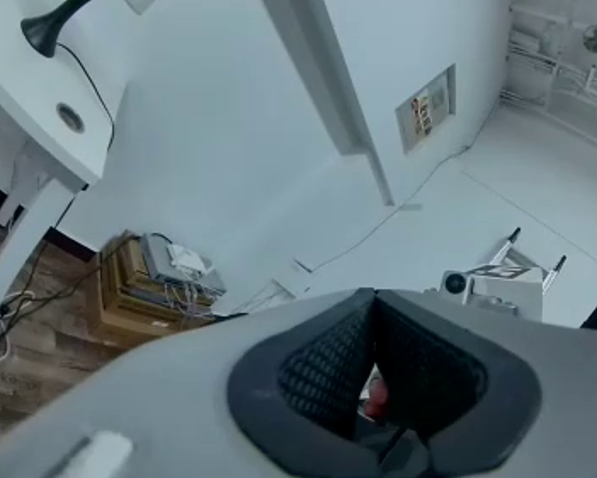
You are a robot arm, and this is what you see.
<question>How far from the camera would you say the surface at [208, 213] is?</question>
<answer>approx. 125.7 cm</answer>
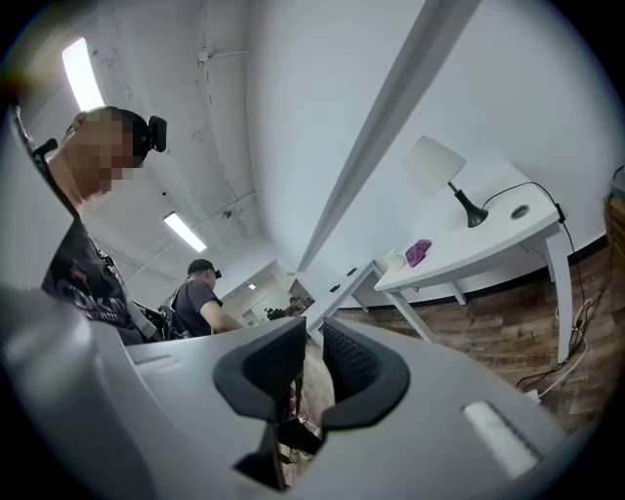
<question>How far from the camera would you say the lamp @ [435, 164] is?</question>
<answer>approx. 36.7 cm</answer>
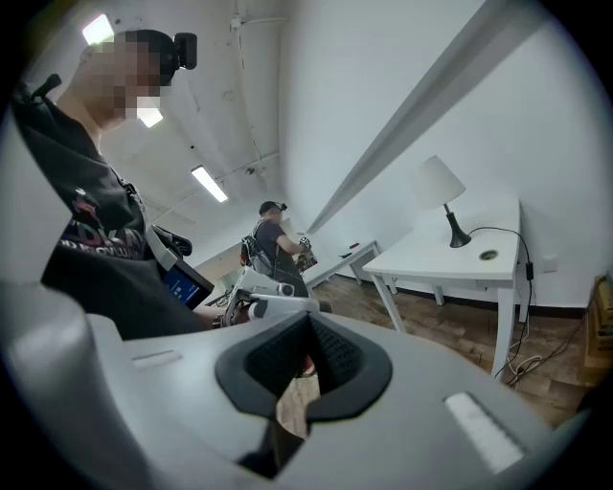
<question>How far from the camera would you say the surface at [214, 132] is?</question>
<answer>approx. 163.1 cm</answer>
